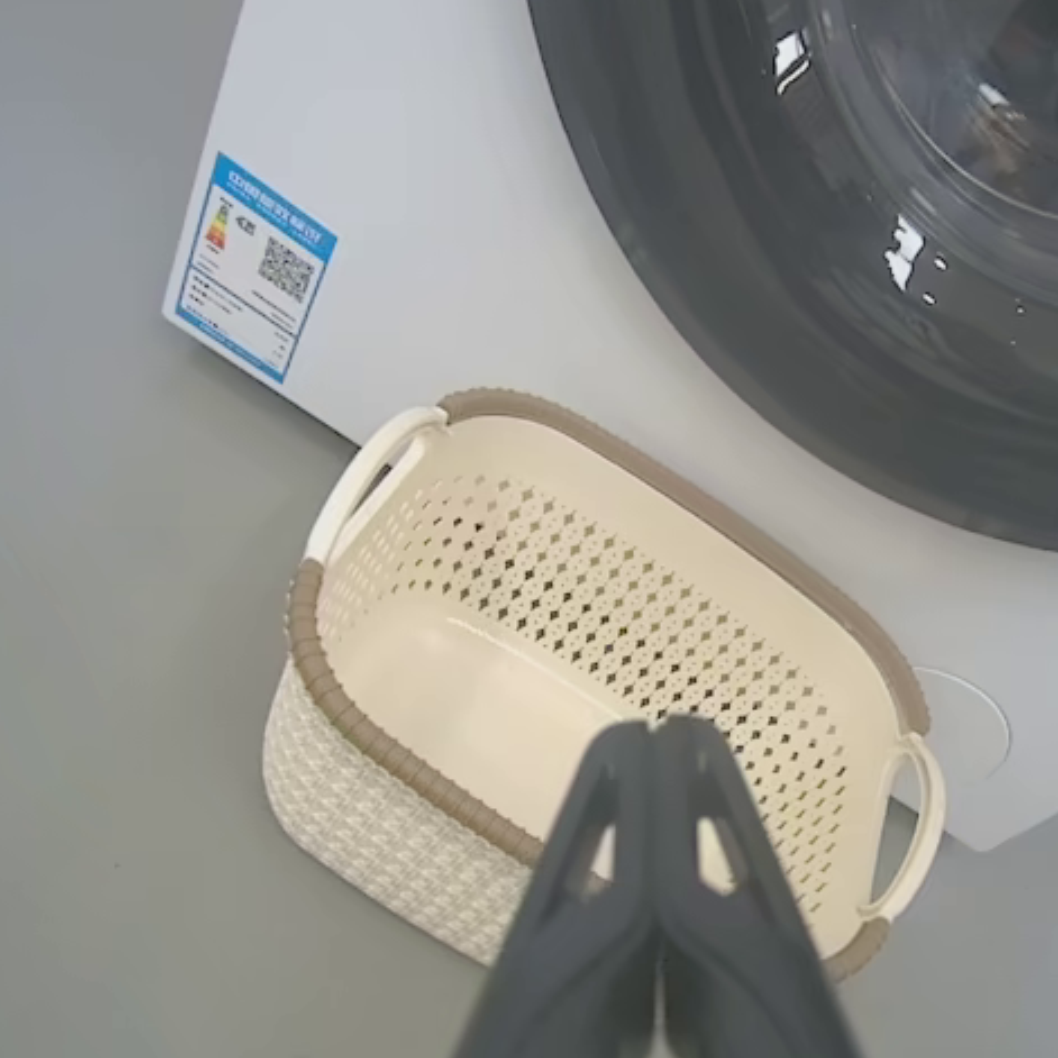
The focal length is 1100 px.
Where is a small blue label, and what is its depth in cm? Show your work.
Position in the image: (263, 248)
Edge pixels: (190, 245), (314, 292)
Apparent size = √((314 − 190)² + (292 − 245)²) = 133 px
Actual size ≈ 6.6 cm
Depth = focal length × actual size ÷ apparent size = 1100 × 6.6 ÷ 133 = 54.6 cm
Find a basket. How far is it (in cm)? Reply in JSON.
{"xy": [533, 600], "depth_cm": 56.8}
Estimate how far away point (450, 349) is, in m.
0.518
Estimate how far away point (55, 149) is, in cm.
60.0
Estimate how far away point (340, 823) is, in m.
0.418
